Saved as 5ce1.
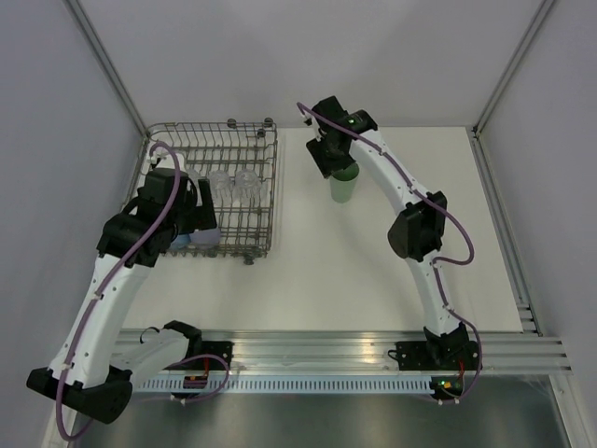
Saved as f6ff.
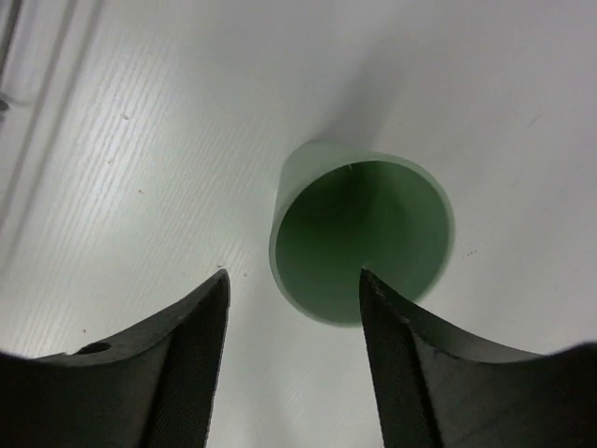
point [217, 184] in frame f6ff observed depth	27.4 cm
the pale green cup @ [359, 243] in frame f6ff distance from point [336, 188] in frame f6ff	6.0 cm
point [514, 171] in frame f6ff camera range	29.8 cm
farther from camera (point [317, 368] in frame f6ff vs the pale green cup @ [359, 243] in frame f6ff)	point [317, 368] in frame f6ff
